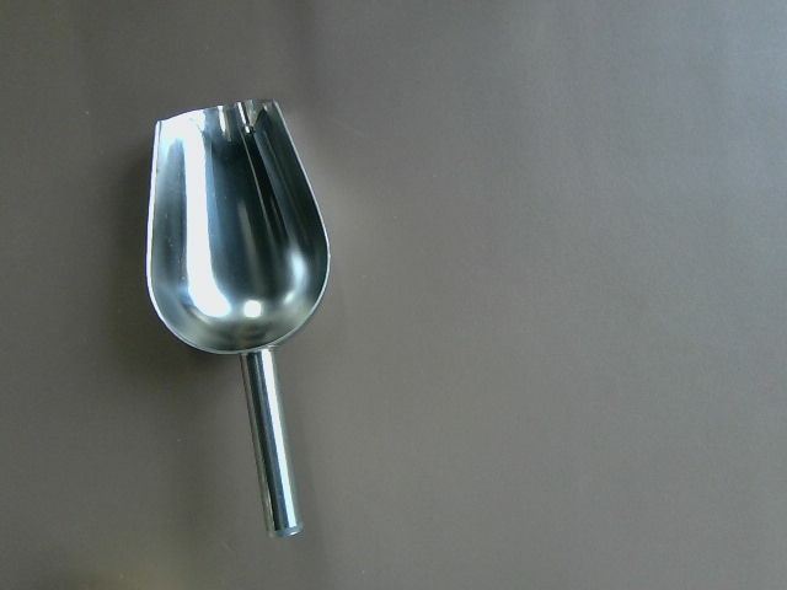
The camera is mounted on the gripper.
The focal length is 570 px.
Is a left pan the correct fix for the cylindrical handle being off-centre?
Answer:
Yes
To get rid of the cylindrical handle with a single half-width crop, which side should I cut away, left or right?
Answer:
Left
